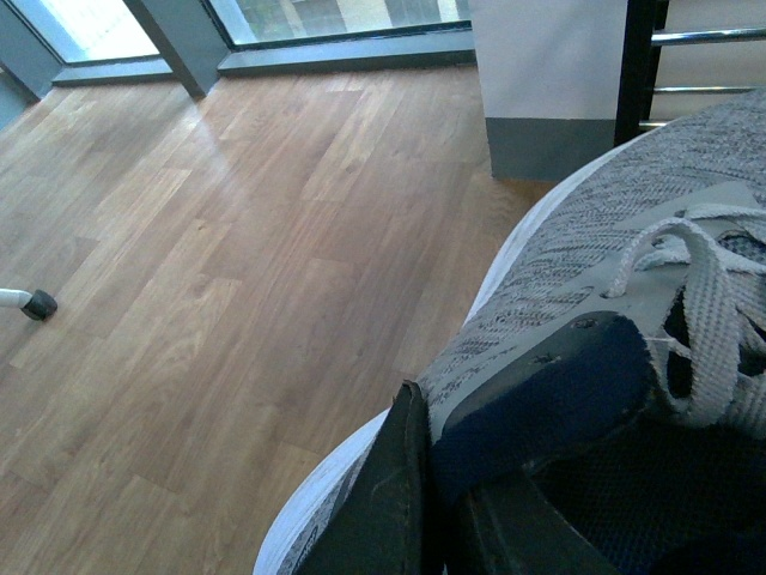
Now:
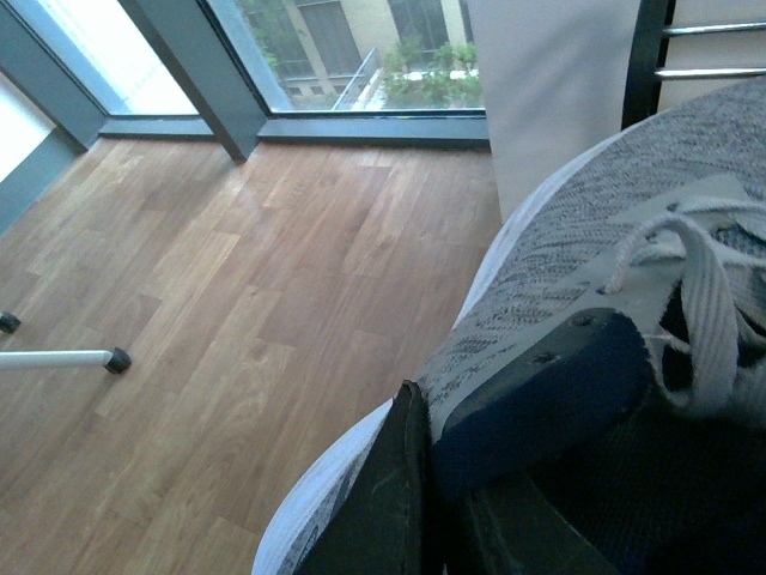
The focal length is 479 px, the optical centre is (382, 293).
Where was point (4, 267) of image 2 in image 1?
out of view
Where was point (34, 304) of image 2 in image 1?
out of view
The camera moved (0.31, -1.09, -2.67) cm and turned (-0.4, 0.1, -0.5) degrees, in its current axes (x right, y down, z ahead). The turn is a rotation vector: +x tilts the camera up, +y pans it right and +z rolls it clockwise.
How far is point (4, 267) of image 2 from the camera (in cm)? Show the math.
Match in image 1: out of view, so can't triangulate
Depth by eye ~ 156.0 cm
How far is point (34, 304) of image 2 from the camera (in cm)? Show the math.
Match in image 1: out of view, so can't triangulate
Depth by eye ~ 138.0 cm
